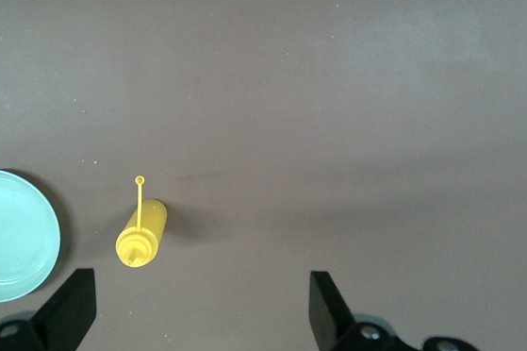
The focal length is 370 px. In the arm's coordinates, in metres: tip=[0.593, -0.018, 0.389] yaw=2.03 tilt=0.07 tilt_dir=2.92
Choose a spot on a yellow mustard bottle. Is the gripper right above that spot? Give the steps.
Yellow mustard bottle: pixel (141, 236)
Where the gripper would land: (210, 169)
Gap right in the image ≈ -0.077 m
Gap up in the image ≈ -0.056 m
Image right, in the arm's axes = (cos(yaw), sin(yaw)) = (cos(2.03), sin(2.03)) = (-0.443, 0.896)
Image up, in the arm's axes = (-sin(yaw), cos(yaw)) = (-0.896, -0.443)
Move = gap right × image right + gap up × image up = -0.077 × (-0.443, 0.896) + (-0.056) × (-0.896, -0.443) = (0.084, -0.044) m
Target = tip + move = (0.593, -0.018) + (0.084, -0.044) = (0.677, -0.062) m
Distance to move = √(0.084² + (-0.044)²) = 0.095 m
Lined up (within 0.02 m)? 0.095 ≥ 0.02, so no
